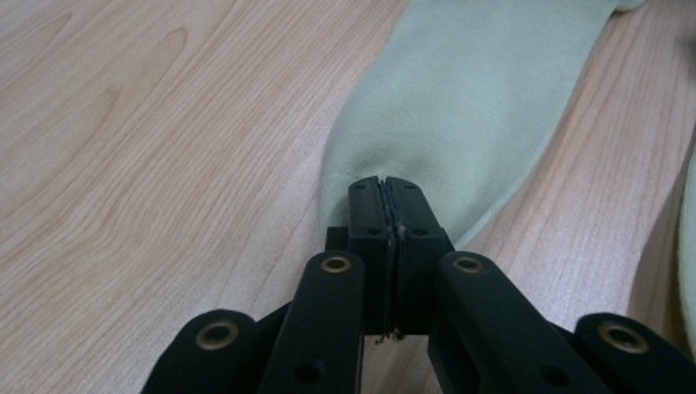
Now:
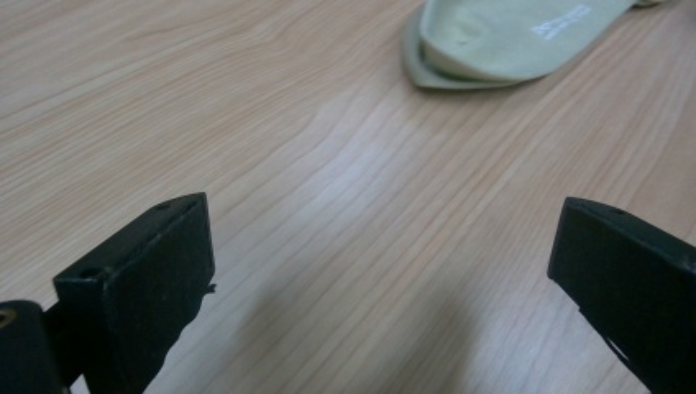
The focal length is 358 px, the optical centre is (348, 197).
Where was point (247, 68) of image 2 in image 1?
[63, 291]
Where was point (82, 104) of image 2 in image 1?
out of view
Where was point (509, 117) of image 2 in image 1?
hidden
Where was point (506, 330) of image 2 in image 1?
out of view
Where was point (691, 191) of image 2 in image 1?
out of view
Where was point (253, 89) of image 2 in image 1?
[71, 331]
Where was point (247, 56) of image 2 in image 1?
[64, 268]
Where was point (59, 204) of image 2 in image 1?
out of view
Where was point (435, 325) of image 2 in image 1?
out of view
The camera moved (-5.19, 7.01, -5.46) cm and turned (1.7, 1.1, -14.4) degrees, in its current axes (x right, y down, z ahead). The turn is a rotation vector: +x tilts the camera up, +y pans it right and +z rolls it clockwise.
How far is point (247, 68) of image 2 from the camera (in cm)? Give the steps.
Same point in image 1: (63, 291)
Lens distortion: small
Without the rotation = (63, 291) rotated by (-1.7, -1.1, 14.4) degrees = (34, 227)
Disparity in x = 34 - 247 = -213 px
Pixels from centre = 34 - 348 = -314 px
Depth = (focal length * move right - pixels from centre * move ahead) / disparity = (358 * (-5.19) - (-314) * (-5.46)) / (-213) = (-1858.02 - 1714.44) / (-213) = -3572.46 / (-213) = 16.8 cm
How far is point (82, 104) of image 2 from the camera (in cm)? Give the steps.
Same point in image 1: out of view, so can't triangulate
Estimated depth: about 15.2 cm
